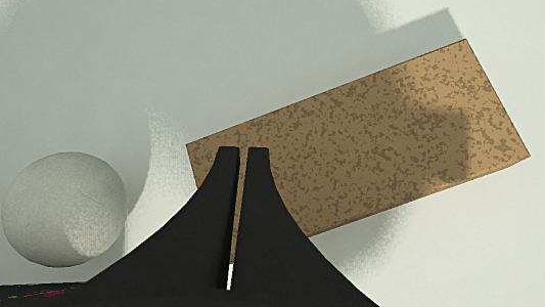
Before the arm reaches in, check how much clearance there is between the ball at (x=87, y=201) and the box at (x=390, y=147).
0.03 m

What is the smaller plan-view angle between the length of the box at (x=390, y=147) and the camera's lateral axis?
18°

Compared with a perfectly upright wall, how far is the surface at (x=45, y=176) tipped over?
63°

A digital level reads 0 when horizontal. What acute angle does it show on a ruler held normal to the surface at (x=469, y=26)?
90°

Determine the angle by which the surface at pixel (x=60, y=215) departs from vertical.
55°

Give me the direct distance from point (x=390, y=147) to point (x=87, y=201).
0.11 m

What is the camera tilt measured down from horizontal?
74°

